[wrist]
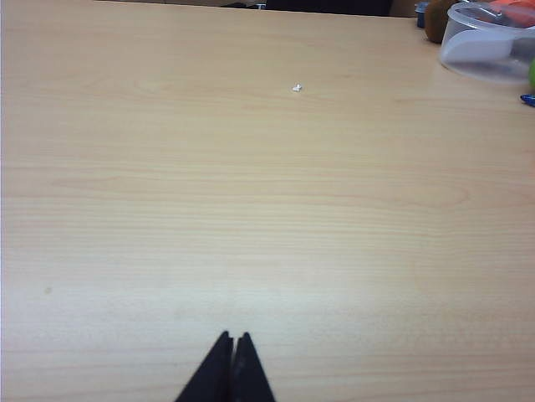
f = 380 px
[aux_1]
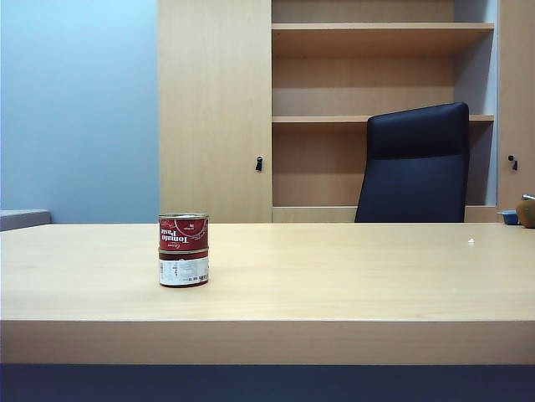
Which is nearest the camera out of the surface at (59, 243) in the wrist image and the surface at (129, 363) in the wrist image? surface at (129, 363) in the wrist image
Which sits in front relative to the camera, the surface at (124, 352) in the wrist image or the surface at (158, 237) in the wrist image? surface at (124, 352) in the wrist image
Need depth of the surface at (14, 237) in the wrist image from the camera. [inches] 10.6
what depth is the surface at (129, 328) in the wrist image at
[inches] 8.7
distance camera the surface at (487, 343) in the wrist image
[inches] 9.0
